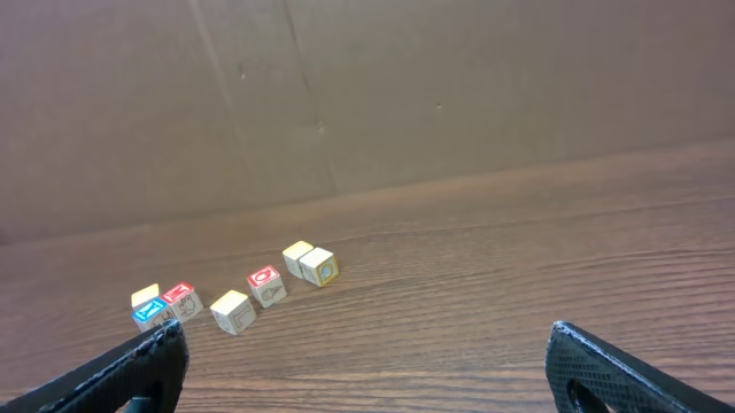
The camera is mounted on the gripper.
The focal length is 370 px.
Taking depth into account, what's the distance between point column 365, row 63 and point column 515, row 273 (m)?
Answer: 0.366 m.
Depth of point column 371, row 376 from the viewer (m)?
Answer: 0.305 m.
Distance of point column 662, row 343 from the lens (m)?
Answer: 0.275 m.
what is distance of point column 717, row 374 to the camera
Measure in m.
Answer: 0.247 m.
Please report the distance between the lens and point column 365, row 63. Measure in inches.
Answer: 21.9 in.
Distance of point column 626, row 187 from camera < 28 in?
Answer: Yes.
